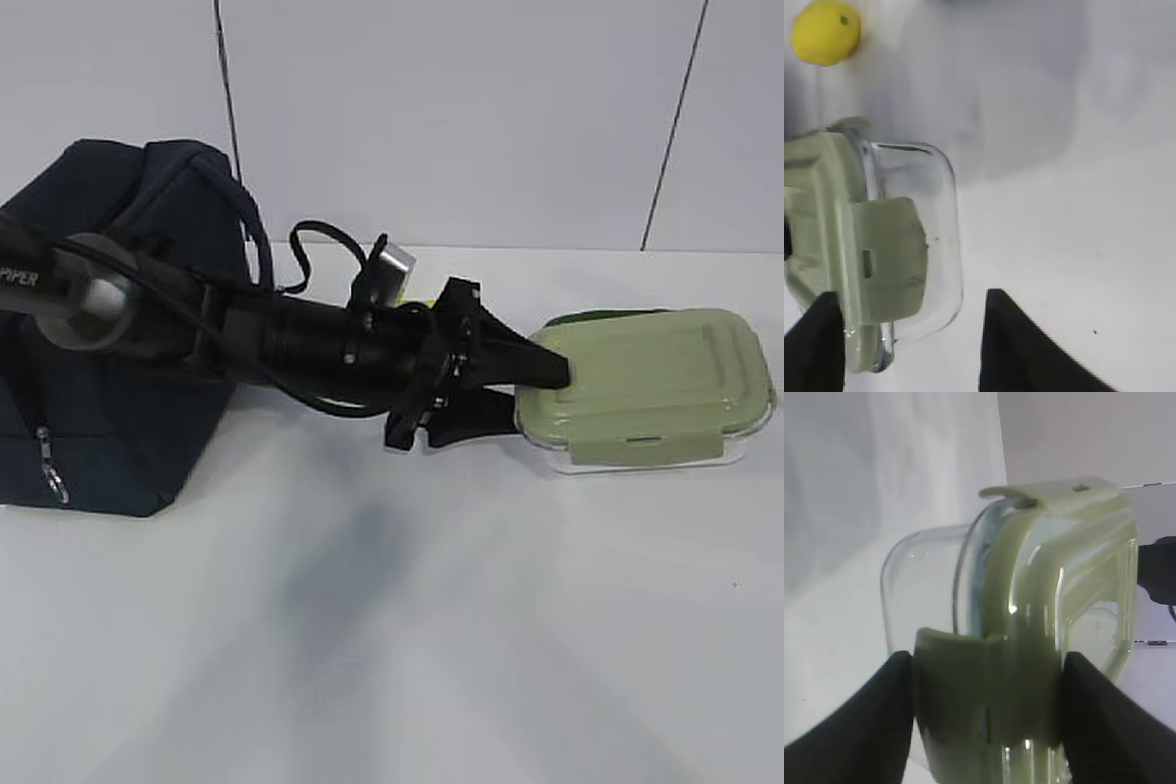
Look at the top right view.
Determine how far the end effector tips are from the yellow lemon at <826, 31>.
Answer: 33.7 centimeters
